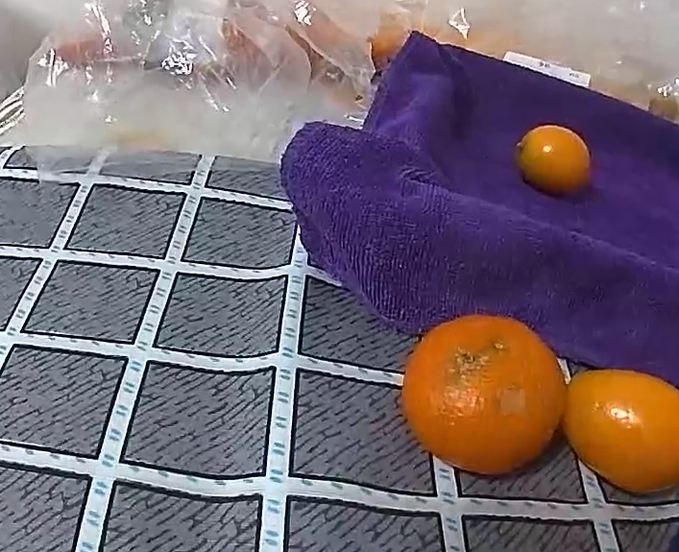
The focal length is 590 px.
Can you tell how far the purple towel located at <628, 266> is from the camera?
A. 0.09 m
B. 0.31 m
C. 0.16 m
C.

i need the depth for point <647, 348>
A. 0.72 m
B. 0.35 m
C. 0.17 m
D. 1.49 m
C.

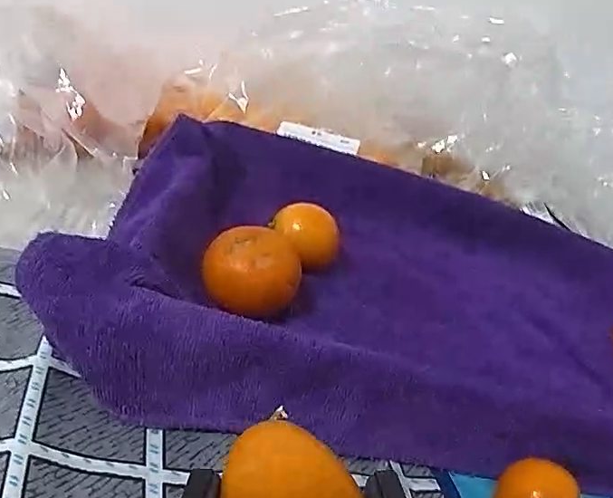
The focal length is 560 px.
Can you tell how far the purple towel located at <438, 296> is from the camera?
A. 0.60 m
B. 2.48 m
C. 1.22 m
D. 0.29 m
D.

i need the depth for point <466, 303>
A. 0.30 m
B. 0.61 m
C. 1.26 m
A.

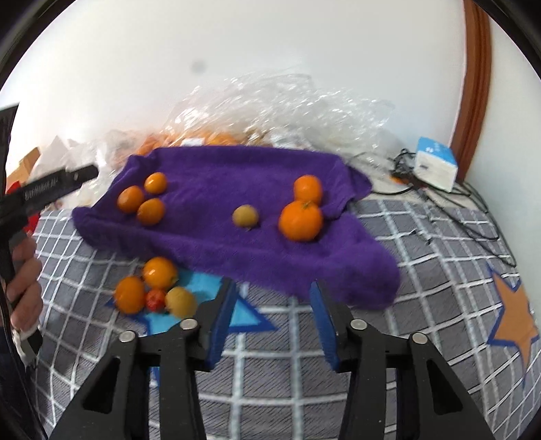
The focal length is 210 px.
Can you tell how far point <231, 70> is from the camera?
A. 0.54 m
B. 0.36 m
C. 0.25 m
D. 0.79 m
B.

i need the depth for point <125, 179>
A. 0.42 m
B. 0.28 m
B.

